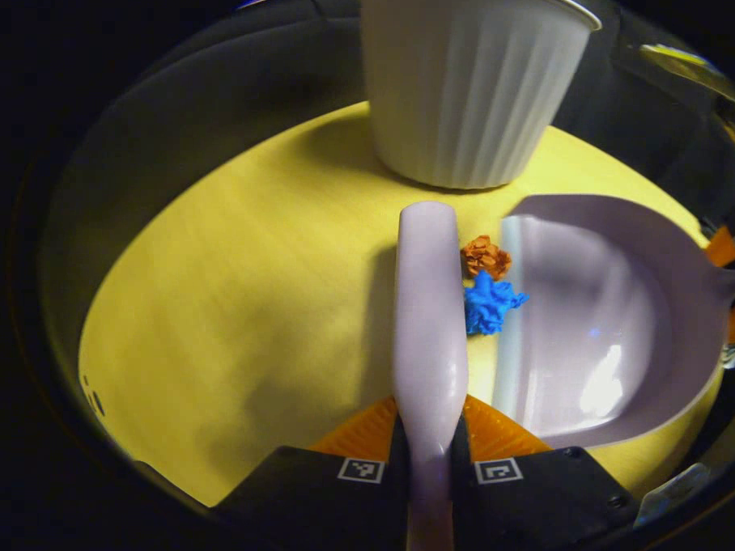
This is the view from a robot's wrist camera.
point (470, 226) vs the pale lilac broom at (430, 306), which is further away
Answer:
My answer is point (470, 226).
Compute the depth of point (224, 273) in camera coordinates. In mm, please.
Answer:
The depth is 221 millimetres.
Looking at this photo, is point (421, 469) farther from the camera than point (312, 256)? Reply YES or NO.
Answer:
NO
